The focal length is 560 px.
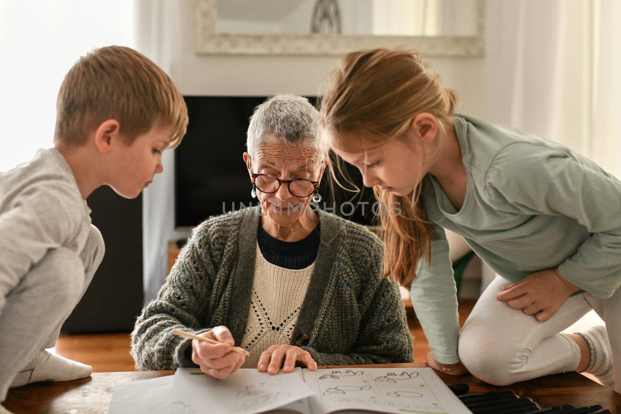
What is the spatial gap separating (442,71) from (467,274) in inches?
52.4

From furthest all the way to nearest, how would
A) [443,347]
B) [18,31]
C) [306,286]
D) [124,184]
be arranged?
[18,31] > [306,286] > [443,347] > [124,184]

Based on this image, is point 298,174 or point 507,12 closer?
point 298,174

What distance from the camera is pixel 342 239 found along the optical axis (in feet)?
4.43

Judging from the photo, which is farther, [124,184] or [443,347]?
[443,347]

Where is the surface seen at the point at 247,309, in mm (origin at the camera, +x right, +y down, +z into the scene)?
(-146, 235, 1298)

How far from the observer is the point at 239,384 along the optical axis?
93 centimetres

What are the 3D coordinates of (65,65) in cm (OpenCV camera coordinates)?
(-145, -84, 332)

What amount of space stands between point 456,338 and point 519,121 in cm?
249

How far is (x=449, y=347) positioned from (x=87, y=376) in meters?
0.68

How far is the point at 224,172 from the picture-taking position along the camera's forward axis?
11.2 ft

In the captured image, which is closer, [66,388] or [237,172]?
[66,388]

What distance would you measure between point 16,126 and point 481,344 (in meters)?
3.07

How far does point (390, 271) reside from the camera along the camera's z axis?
1.23 meters

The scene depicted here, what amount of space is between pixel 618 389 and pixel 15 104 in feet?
10.9

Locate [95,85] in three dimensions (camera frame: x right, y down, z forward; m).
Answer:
(-0.32, -0.18, 0.85)

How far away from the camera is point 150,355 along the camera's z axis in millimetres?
1146

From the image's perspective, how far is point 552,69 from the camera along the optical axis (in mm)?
3092

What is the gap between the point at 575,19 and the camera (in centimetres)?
293

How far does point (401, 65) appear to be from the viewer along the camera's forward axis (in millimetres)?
989

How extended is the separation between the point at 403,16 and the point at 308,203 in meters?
2.60

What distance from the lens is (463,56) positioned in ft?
11.9

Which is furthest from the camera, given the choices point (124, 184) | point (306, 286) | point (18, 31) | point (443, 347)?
point (18, 31)
